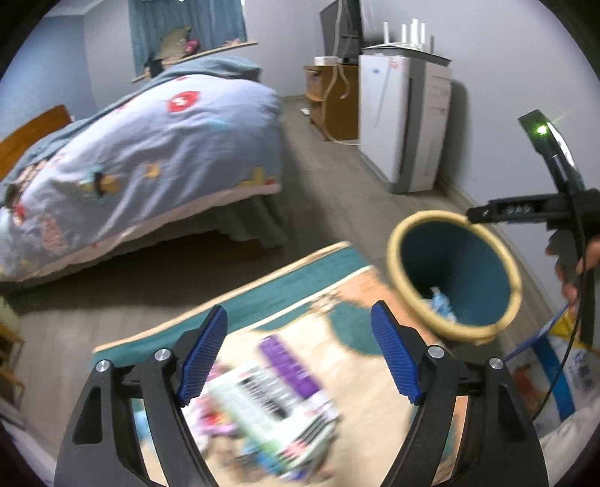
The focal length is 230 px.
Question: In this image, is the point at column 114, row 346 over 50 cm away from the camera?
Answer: No.

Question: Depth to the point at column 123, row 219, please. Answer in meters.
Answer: Somewhere near 0.449 m.

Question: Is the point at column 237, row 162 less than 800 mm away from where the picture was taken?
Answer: Yes.

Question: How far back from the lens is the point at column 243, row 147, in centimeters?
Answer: Maybe 38.9 cm.

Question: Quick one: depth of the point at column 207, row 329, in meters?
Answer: The camera is 0.092 m from the point at column 207, row 329.

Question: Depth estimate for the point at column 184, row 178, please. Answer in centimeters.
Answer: Maybe 41.2 cm.

